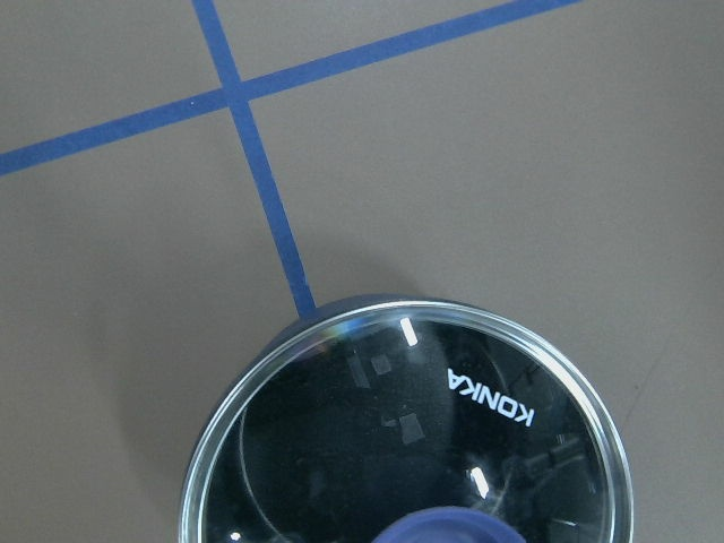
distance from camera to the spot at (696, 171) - 11.8 inches
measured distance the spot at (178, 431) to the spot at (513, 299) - 7.7 inches
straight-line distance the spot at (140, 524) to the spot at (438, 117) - 10.6 inches
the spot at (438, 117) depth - 11.1 inches
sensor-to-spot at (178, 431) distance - 10.9 inches
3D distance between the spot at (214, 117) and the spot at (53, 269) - 4.5 inches
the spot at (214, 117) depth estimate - 10.7 inches
